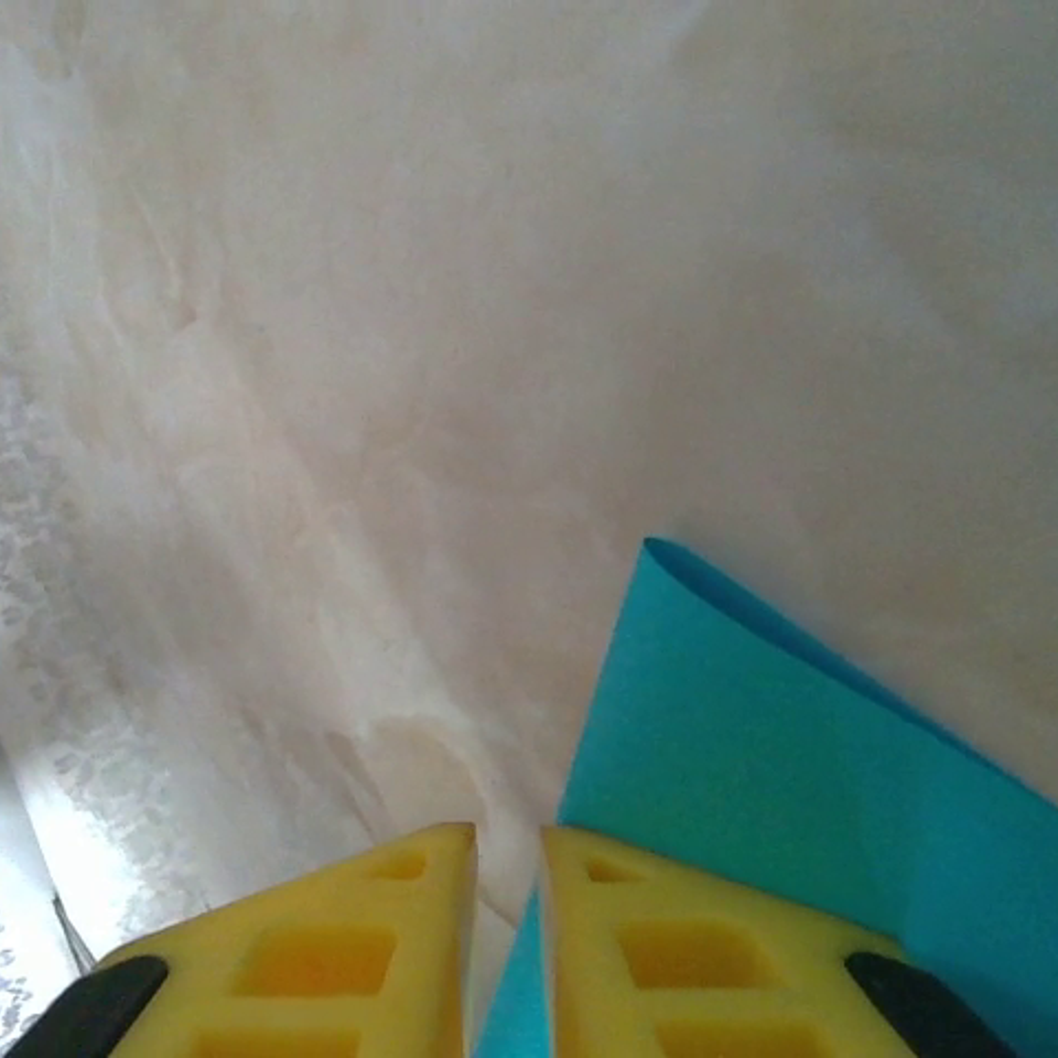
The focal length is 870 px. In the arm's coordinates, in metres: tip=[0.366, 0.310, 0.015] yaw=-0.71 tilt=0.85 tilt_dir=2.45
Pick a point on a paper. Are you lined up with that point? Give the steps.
Paper: pixel (741, 754)
Spot straight below the gripper: (554, 841)
Offset right in the image ≈ 0.022 m
Offset up in the image ≈ 0.027 m
Image right, in the arm's axes = (cos(yaw), sin(yaw)) = (cos(-0.71), sin(-0.71)) = (0.758, -0.652)
Image up, in the arm's axes = (-sin(yaw), cos(yaw)) = (0.652, 0.758)
Move = offset right × image right + offset up × image up = 0.022 × (0.758, -0.652) + 0.027 × (0.652, 0.758) = (0.034, 0.006) m
Target = tip + move = (0.366, 0.310) + (0.034, 0.006) = (0.400, 0.316) m
Length of the move = √(0.034² + 0.006²) = 0.035 m
Lined up (within 0.02 m)? 0.035 ≥ 0.02, so no
